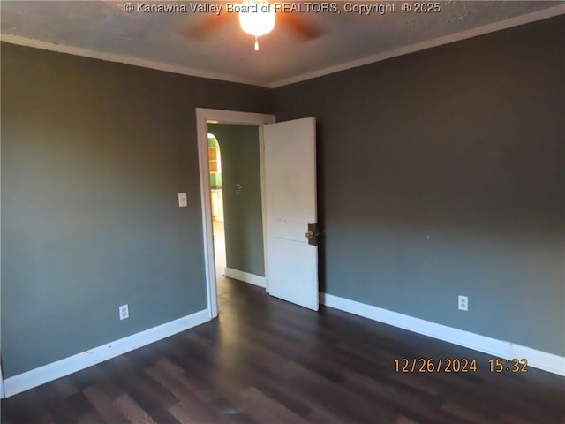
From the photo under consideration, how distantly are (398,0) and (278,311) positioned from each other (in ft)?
9.07

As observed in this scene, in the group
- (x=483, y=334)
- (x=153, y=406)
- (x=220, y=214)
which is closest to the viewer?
(x=153, y=406)

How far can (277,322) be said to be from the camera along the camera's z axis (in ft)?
10.8

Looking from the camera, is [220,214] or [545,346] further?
[220,214]

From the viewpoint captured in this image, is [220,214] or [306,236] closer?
[306,236]

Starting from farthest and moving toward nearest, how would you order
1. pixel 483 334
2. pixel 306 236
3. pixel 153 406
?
pixel 306 236, pixel 483 334, pixel 153 406

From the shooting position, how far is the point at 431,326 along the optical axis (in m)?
2.90

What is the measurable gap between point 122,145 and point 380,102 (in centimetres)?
211

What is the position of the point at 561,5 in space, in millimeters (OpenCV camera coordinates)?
(1638, -1209, 2084)

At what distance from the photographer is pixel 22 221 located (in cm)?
229

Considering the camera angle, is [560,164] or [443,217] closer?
[560,164]

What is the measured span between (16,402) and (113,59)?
7.88 ft

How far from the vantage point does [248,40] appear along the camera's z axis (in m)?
2.43

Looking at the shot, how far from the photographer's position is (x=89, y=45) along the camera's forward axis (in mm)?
2424

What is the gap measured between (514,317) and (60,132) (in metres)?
3.38

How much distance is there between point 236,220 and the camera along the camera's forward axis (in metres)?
4.52

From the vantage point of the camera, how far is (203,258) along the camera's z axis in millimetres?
3299

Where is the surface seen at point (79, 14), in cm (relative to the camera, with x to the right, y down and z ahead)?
(-111, -108, 194)

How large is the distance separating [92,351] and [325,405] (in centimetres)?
176

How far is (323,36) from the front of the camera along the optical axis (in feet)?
7.91

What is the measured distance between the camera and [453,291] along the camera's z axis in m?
2.75

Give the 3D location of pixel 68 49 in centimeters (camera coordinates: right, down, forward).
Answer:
(-146, -110, 242)

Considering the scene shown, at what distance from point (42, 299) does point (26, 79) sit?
145 cm
